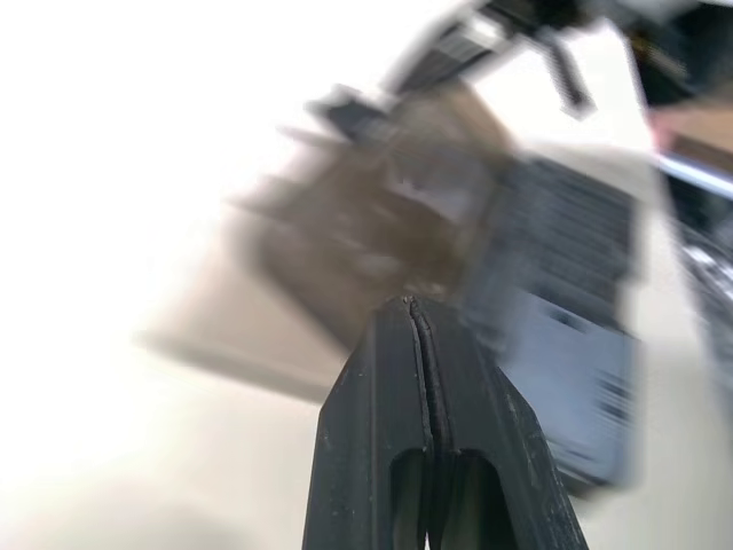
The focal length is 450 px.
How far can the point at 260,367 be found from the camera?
0.171 m

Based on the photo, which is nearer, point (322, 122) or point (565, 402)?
point (565, 402)

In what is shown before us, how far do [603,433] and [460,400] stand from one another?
146 mm

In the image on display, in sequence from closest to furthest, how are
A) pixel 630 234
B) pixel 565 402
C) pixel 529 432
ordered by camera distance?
1. pixel 529 432
2. pixel 565 402
3. pixel 630 234

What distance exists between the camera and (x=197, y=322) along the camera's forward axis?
178mm

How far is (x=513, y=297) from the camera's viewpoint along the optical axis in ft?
0.701

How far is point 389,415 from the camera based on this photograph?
0.062 metres

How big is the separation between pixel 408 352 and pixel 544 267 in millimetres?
181

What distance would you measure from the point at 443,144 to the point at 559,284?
0.119 metres

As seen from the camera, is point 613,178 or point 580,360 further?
point 613,178

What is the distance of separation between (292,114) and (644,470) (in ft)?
0.849

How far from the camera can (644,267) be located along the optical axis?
0.257 m

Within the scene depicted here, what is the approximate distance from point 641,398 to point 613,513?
0.058 metres

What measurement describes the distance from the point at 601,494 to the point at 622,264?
0.136 meters

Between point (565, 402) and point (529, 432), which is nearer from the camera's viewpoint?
point (529, 432)

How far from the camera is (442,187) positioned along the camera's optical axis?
264mm

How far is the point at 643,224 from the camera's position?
28.6cm

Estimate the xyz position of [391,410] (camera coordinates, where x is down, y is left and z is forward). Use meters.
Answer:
(0.018, -0.003, 0.062)

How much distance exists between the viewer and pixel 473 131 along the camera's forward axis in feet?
1.008

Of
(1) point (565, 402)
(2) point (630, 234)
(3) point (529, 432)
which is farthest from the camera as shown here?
(2) point (630, 234)

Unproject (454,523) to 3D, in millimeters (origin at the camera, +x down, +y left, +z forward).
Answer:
(34, -12, 63)

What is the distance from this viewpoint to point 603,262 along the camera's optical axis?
9.70 inches

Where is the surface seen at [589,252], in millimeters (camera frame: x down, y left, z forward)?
(-14, -123, 249)
